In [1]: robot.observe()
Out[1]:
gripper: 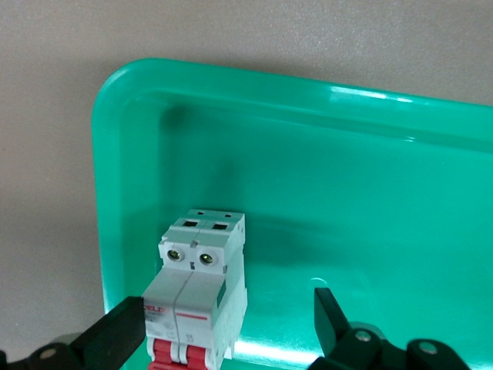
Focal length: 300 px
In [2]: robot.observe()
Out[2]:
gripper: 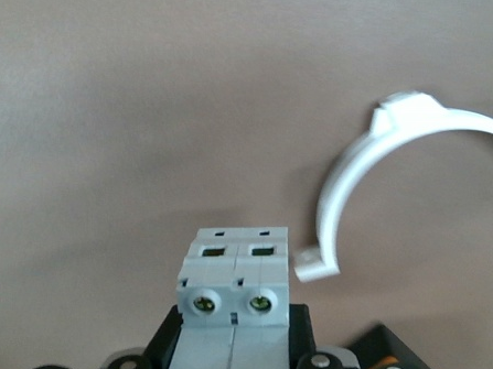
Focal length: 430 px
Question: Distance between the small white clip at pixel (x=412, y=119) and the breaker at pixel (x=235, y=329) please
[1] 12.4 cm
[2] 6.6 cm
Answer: 1

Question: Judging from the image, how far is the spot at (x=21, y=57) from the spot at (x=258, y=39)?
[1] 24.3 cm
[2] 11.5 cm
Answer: 2

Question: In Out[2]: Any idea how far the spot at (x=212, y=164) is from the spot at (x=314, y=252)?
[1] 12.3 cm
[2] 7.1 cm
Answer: 2

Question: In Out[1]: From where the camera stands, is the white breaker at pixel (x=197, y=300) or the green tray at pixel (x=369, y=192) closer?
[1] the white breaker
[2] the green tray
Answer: 1

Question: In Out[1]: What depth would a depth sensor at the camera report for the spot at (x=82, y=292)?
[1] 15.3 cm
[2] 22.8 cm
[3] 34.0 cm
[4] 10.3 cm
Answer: 2

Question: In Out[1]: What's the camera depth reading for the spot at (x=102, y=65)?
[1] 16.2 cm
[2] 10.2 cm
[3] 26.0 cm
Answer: 1

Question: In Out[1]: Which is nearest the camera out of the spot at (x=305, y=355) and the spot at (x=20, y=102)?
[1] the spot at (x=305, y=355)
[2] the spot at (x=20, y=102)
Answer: 2

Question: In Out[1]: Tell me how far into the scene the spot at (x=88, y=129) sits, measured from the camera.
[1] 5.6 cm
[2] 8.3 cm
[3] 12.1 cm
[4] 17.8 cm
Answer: 4

